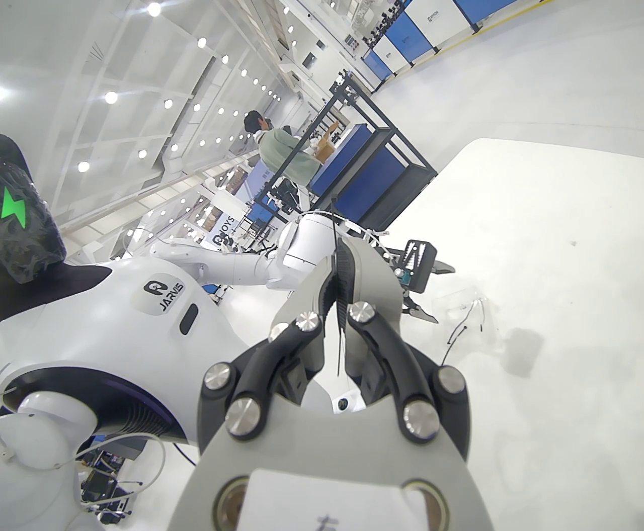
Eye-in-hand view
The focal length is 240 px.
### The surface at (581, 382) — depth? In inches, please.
About 11.1 inches

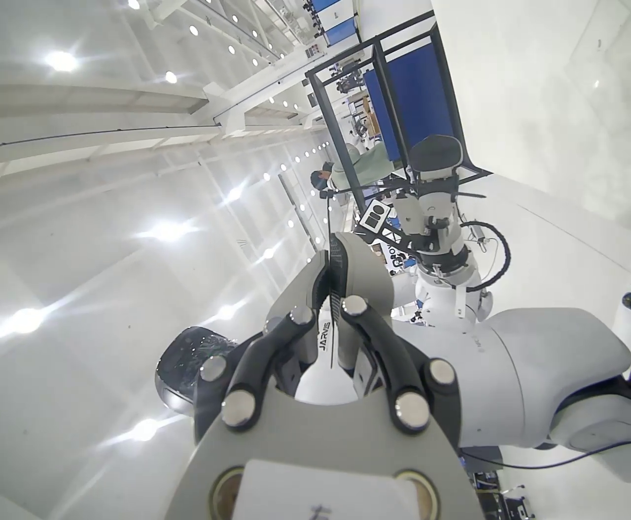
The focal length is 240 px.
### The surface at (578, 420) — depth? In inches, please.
About 13.0 inches

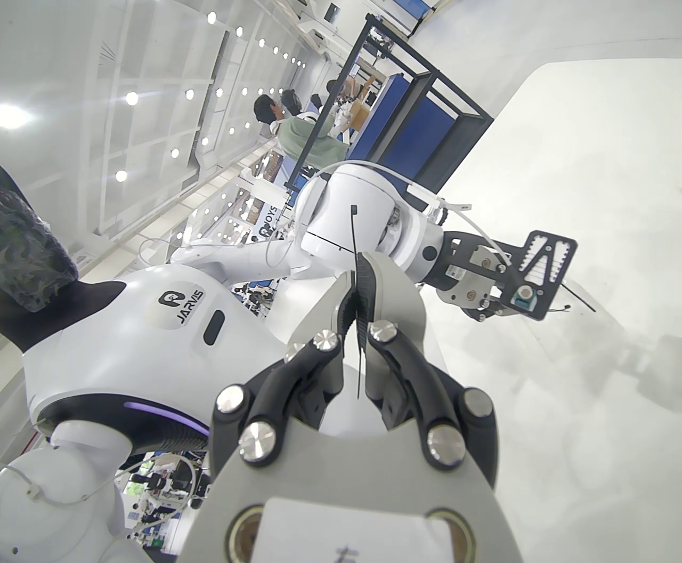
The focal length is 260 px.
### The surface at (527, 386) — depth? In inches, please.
About 13.5 inches

